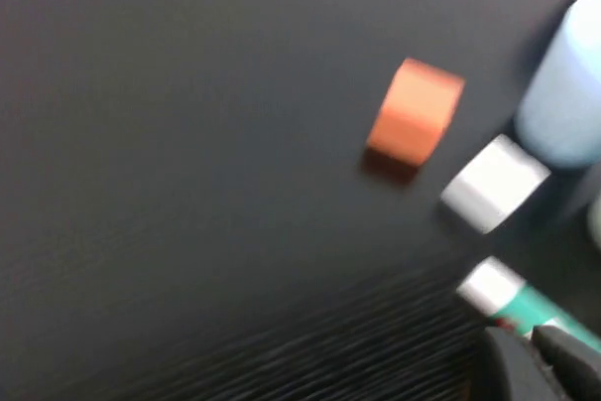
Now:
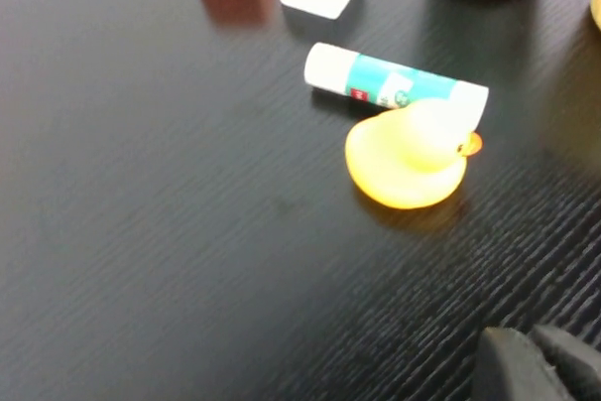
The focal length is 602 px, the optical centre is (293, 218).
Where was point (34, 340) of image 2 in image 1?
out of view
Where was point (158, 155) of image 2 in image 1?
[304, 306]
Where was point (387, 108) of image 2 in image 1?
hidden
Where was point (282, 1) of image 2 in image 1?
[438, 192]
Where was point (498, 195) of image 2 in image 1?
out of view
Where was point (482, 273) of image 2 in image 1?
out of view
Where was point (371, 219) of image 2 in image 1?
out of view
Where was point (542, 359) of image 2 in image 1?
on the gripper
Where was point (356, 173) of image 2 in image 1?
out of view
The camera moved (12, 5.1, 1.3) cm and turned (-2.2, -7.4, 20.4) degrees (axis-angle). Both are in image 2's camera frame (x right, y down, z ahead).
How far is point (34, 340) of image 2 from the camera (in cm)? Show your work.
Same point in image 1: out of view, so can't triangulate
Estimated depth ≈ 25.0 cm
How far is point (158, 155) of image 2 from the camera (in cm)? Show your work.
Same point in image 1: (304, 306)
Lens distortion: small
With the camera's turn undone = (304, 306) rotated by (2.2, 7.4, -20.4) degrees = (407, 261)
Shift in x = 407 − 158 = 249 px
Pixels from centre = 407 − 293 = 114 px
Depth = (focal length × move right − pixels from centre × move ahead) / shift = (602 × 12 − 114 × 1.3) / 249 = (7224 − 148.2) / 249 = 7075.8 / 249 = 28.4 cm
